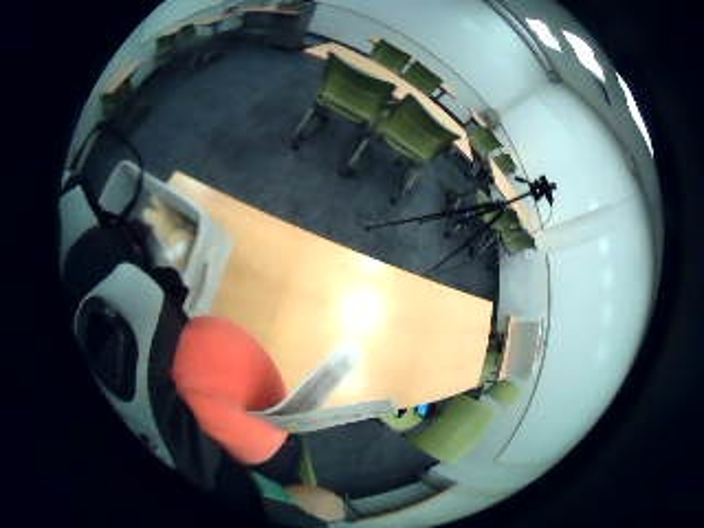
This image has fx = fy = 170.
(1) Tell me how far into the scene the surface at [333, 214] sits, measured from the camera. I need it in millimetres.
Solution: 1286 mm
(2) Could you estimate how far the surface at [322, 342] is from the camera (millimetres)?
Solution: 375 mm
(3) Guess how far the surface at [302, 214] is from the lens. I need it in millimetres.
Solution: 1193 mm
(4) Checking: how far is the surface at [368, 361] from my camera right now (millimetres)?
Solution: 412 mm
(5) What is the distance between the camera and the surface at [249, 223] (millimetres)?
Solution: 368 mm
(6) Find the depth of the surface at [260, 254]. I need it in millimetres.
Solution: 366 mm
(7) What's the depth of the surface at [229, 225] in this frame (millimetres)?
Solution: 342 mm
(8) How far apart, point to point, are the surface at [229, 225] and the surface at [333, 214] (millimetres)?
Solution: 984 mm
